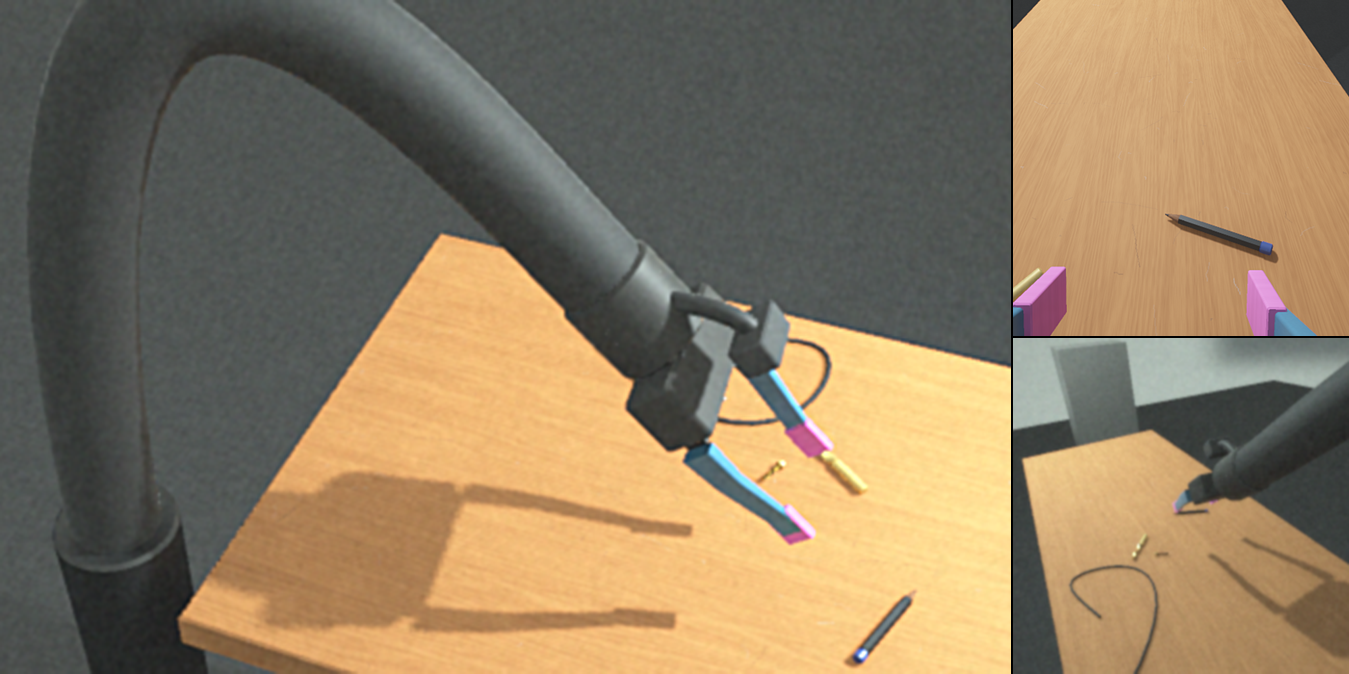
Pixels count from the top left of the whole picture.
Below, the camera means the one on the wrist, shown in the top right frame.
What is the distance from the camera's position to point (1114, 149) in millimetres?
316

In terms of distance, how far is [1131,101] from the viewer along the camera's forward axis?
37.5 centimetres

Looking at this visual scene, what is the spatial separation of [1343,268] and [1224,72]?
0.28m

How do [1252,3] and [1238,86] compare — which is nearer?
[1238,86]

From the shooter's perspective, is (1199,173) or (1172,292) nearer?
(1172,292)

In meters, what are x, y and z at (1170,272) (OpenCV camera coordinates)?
(-0.008, 0.076, 0.218)

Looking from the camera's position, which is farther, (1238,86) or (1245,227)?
(1238,86)

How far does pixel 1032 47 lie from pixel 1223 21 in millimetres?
328

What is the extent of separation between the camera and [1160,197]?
0.27m

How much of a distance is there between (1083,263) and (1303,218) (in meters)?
0.17

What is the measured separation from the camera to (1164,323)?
195 mm

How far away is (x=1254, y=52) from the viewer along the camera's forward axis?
43.8 centimetres

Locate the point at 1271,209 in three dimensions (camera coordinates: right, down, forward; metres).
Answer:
(0.075, 0.034, 0.248)

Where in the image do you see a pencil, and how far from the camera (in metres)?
(1223, 234), 0.227 metres

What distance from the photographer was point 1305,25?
2.51m

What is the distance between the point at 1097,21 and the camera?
573 mm

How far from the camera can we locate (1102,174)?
0.29m

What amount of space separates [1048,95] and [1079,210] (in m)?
0.21
